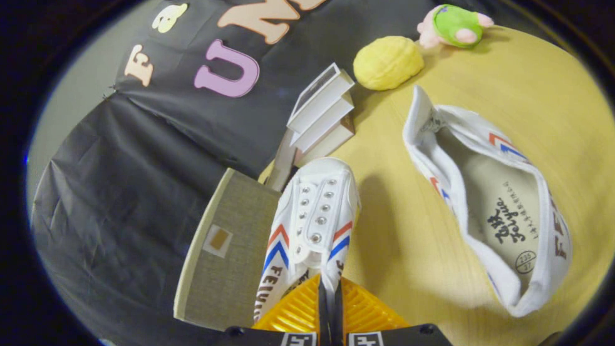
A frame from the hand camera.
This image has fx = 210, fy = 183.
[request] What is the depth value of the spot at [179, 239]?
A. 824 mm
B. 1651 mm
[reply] A.
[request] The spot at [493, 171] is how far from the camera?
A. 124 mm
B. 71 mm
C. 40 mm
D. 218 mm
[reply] A.
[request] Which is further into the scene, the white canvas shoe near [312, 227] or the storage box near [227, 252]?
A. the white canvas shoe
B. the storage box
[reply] B.
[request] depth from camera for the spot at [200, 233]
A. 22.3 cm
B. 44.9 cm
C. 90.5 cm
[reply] A.
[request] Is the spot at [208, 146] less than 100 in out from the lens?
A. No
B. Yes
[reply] B.
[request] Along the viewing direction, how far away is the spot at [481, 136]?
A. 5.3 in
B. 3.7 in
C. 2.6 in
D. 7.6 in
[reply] A.
